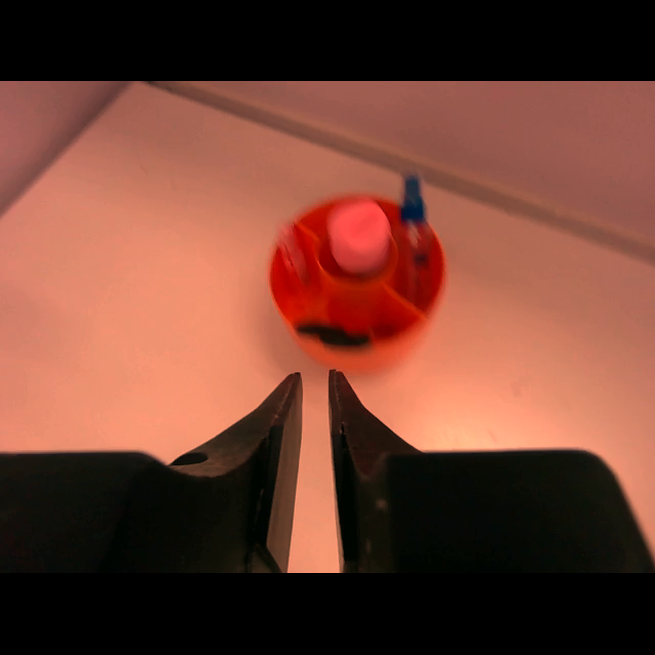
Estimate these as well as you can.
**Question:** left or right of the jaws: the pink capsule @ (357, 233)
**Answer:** right

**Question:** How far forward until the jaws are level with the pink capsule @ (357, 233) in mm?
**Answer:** around 145 millimetres

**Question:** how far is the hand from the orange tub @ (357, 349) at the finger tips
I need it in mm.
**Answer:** around 160 millimetres

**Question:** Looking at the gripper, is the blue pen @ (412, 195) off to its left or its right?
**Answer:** right

